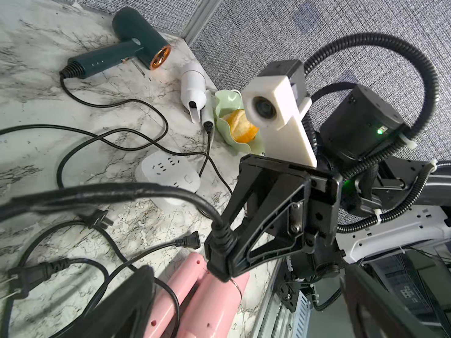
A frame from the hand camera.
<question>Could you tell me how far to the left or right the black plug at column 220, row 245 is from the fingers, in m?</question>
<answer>left 0.015m</answer>
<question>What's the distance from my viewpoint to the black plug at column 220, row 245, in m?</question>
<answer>0.122m</answer>
